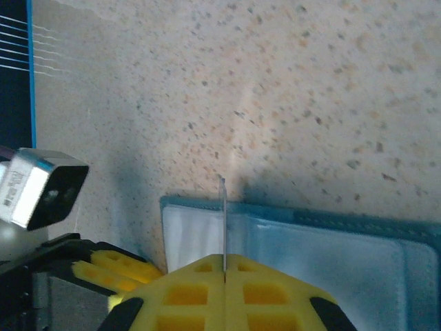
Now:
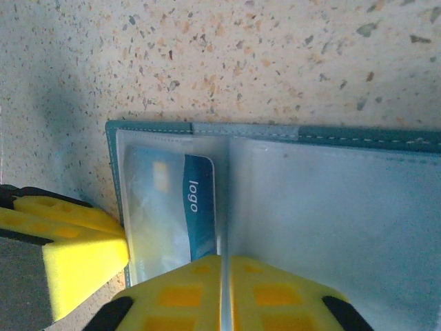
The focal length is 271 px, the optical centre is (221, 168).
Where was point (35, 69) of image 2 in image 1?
[115, 146]
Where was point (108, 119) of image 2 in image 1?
[166, 193]
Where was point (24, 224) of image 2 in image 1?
[99, 275]
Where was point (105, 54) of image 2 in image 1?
[169, 145]
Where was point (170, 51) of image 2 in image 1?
[216, 152]
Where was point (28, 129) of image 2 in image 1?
[103, 189]
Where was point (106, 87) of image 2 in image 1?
[167, 169]
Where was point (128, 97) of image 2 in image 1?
[183, 179]
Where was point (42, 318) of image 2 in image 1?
out of view
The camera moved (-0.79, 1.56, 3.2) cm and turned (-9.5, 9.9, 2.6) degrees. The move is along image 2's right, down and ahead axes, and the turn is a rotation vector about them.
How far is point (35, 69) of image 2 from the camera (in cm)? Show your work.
Same point in image 1: (115, 146)
Lens distortion: small
With the camera's turn undone = (115, 146) rotated by (9.5, -9.9, -2.6) degrees = (50, 102)
Parallax in y = 102 − 69 = 33 px
Pixels from centre = 102 − 168 = -66 px
Depth = (focal length × move down − pixels from centre × move ahead) / parallax = (271 × 1.56 − (-66) × 3.2) / 33 = (422.76 − (-211.2)) / 33 = 633.96 / 33 = 19.2 cm
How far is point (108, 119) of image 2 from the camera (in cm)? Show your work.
Same point in image 1: (166, 193)
Lens distortion: small
With the camera's turn undone = (166, 193) rotated by (9.5, -9.9, -2.6) degrees = (115, 152)
Parallax in y = 152 − 119 = 33 px
Pixels from centre = 152 − 168 = -16 px
Depth = (focal length × move down − pixels from centre × move ahead) / parallax = (271 × 1.56 − (-16) × 3.2) / 33 = (422.76 − (-51.2)) / 33 = 473.96 / 33 = 14.4 cm
